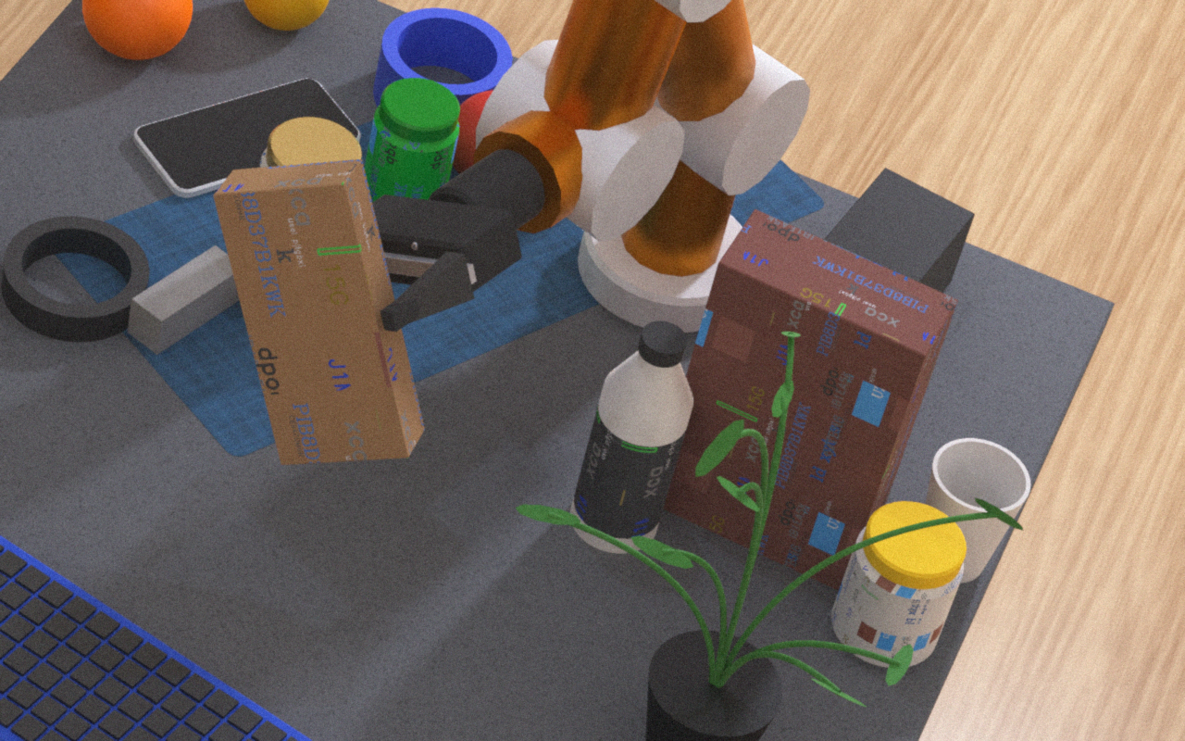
| camera range to the box at (835, 398) | 2.33 m |
| dist the box at (835, 398) to the block at (183, 301) | 0.47 m |
| the block at (183, 301) distance from viewpoint | 2.47 m |
| depth at the jar at (412, 139) | 2.54 m |
| the point at (422, 427) depth value | 2.26 m |
| the point at (185, 440) camera distance | 2.42 m |
| the point at (28, 295) distance to camera | 2.46 m |
